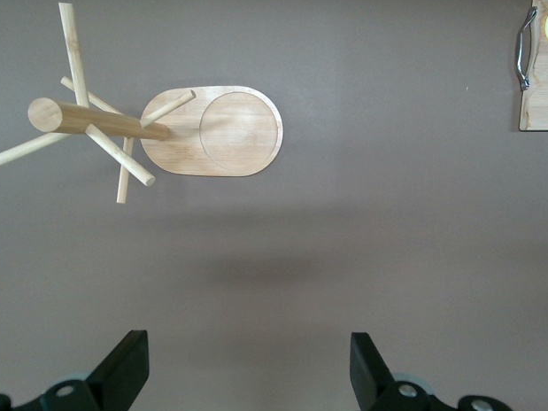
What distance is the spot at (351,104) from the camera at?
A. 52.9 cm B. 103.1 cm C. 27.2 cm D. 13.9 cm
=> A. 52.9 cm
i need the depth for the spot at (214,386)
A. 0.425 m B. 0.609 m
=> B. 0.609 m
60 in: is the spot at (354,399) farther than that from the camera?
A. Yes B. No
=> B. No
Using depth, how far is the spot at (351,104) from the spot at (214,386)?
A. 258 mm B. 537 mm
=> B. 537 mm
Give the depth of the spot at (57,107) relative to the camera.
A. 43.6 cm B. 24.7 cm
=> B. 24.7 cm
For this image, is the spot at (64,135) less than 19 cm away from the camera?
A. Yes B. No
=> B. No
